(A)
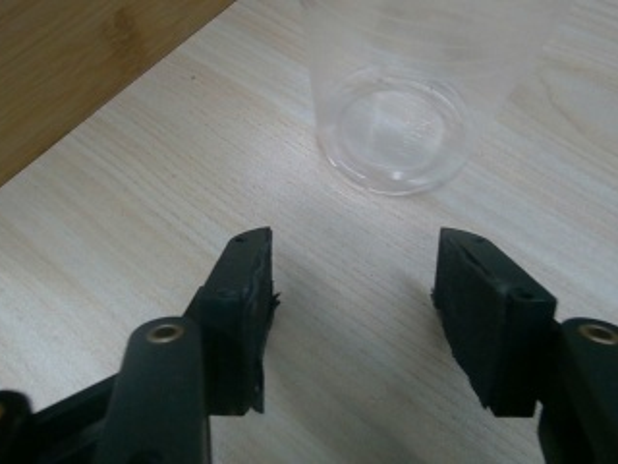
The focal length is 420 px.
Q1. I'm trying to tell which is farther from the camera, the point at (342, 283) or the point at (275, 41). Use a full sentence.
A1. Of the point at (342, 283) and the point at (275, 41), the one sitting further away is the point at (275, 41).

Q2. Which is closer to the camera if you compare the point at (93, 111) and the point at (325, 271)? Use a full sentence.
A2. In the depth comparison of the point at (93, 111) and the point at (325, 271), the closer one is the point at (325, 271).

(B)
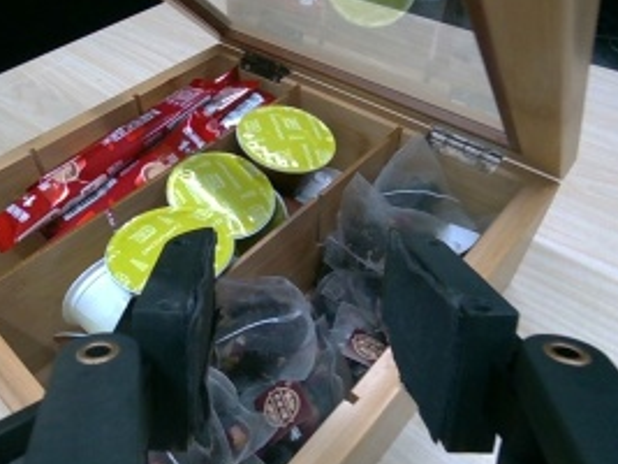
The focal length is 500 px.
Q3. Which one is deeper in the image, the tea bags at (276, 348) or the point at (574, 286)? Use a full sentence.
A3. Between the point at (574, 286) and the tea bags at (276, 348), the more distant from the lens is the point at (574, 286).

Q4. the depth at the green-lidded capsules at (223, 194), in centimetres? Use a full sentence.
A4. The z-distance from the camera to the green-lidded capsules at (223, 194) is 24.0cm.

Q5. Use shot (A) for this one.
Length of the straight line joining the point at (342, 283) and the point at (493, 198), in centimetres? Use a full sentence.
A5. Taking depth into account, the point at (342, 283) and the point at (493, 198) are 5.3cm apart.

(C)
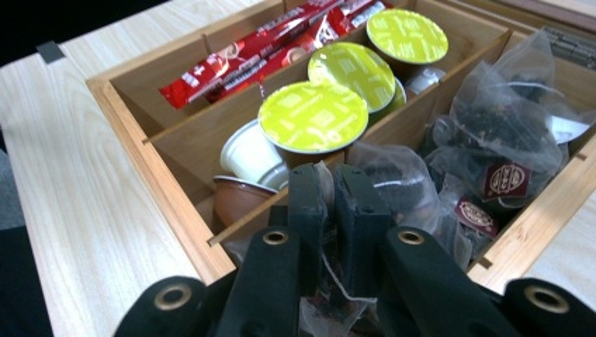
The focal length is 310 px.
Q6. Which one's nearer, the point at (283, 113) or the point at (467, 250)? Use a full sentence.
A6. Between the point at (283, 113) and the point at (467, 250), the one closer to the camera is the point at (467, 250).

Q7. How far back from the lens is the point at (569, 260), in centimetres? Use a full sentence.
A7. Seen from the camera, the point at (569, 260) lies at a depth of 17.5cm.

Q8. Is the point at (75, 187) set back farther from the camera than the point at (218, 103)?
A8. yep

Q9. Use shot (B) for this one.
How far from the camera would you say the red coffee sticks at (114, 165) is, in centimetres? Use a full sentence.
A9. The camera is separated from the red coffee sticks at (114, 165) by 24.7cm.

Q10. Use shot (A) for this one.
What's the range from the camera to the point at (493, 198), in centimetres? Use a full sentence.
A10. The distance between the camera and the point at (493, 198) comes out to 12.5cm.

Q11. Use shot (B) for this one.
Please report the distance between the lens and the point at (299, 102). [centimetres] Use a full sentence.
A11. The distance between the lens and the point at (299, 102) is 30.5cm.

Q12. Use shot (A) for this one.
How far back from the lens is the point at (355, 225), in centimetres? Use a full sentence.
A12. The camera is separated from the point at (355, 225) by 12.2cm.

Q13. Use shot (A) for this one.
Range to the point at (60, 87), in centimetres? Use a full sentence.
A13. From the lens, the point at (60, 87) is about 12.9cm away.

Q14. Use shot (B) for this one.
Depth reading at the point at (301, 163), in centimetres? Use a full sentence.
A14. The point at (301, 163) has a depth from the camera of 25.5cm.

